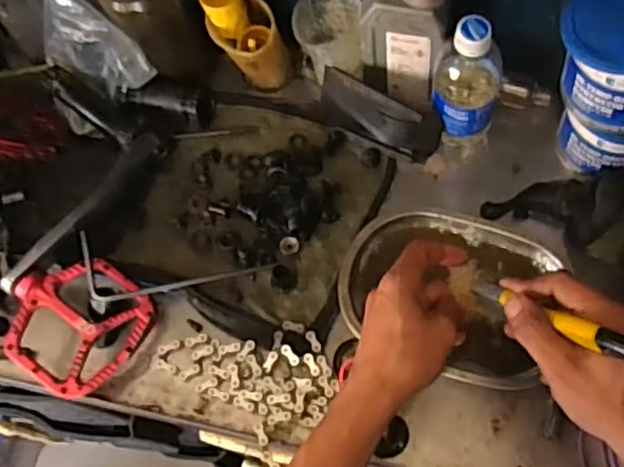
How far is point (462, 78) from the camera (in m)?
0.624
